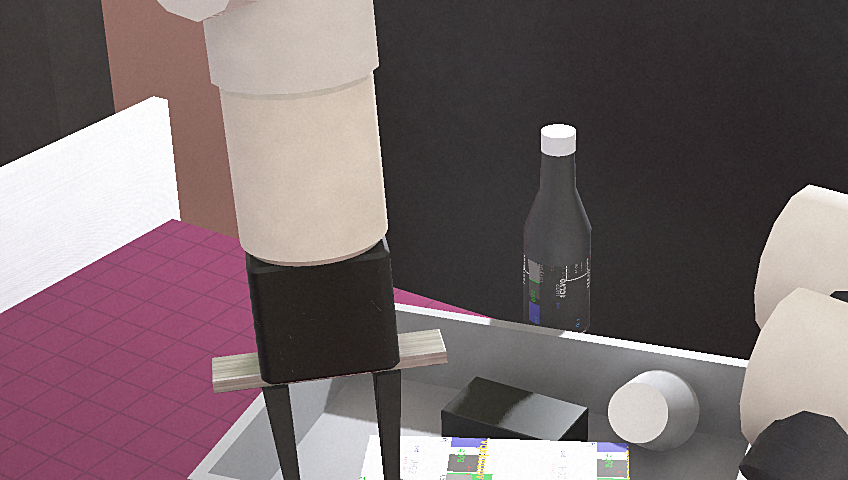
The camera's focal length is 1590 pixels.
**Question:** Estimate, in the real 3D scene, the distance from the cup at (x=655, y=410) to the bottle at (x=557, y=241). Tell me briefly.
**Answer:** My estimate is 0.21 m.

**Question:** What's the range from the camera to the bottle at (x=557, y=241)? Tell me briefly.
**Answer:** I'd estimate 1.39 m.

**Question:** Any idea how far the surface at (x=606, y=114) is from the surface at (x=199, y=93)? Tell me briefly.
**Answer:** About 2.60 m, straight-line.

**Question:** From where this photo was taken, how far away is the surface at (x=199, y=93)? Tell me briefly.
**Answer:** Maybe 4.16 m.

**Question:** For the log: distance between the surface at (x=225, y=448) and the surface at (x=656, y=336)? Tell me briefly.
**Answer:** 0.67 m or so.

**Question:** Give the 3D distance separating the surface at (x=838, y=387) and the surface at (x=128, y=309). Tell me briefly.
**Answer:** I get 0.92 m.

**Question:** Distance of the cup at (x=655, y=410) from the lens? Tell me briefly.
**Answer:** I'd estimate 1.24 m.

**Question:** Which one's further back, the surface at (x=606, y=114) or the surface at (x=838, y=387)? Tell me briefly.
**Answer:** That's the surface at (x=606, y=114).

